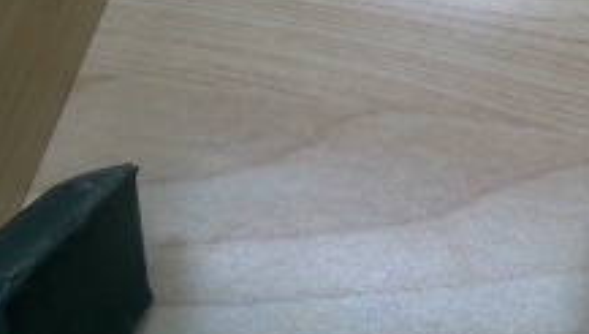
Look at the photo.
| measured depth of the surface at column 408, row 131 | 112 mm |
| camera depth of the surface at column 538, row 6 | 124 mm |
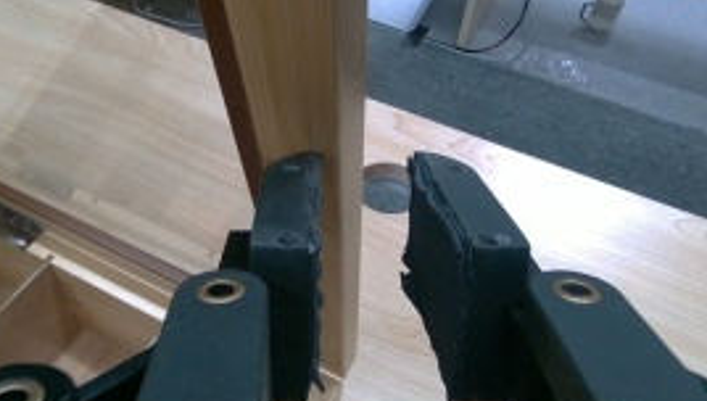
| measured depth of the surface at column 151, row 399 | 54 mm |
| camera depth of the surface at column 114, row 251 | 263 mm |
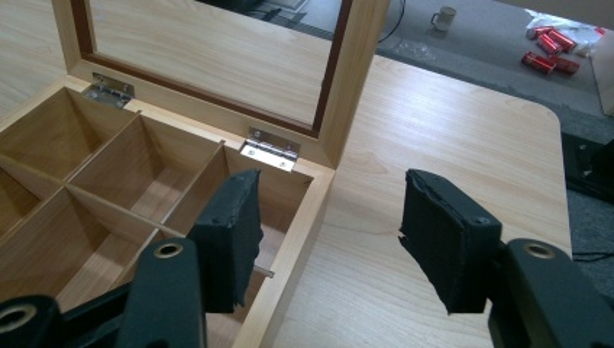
| measured depth of the surface at column 57, row 254 | 201 mm |
| camera depth of the surface at column 343, row 212 | 277 mm |
